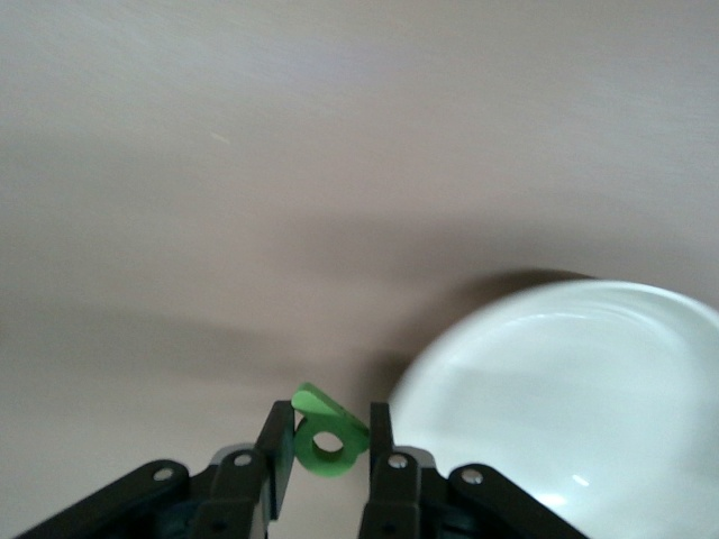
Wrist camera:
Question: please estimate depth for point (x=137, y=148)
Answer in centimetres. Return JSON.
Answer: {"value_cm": 19.5}

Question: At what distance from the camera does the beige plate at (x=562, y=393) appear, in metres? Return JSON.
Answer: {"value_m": 0.230}

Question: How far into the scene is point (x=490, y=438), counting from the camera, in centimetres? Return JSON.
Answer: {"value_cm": 23.6}

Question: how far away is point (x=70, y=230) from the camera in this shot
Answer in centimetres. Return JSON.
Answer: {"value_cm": 20.5}

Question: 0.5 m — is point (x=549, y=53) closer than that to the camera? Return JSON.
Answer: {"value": true}

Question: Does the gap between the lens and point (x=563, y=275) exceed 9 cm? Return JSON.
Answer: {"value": true}

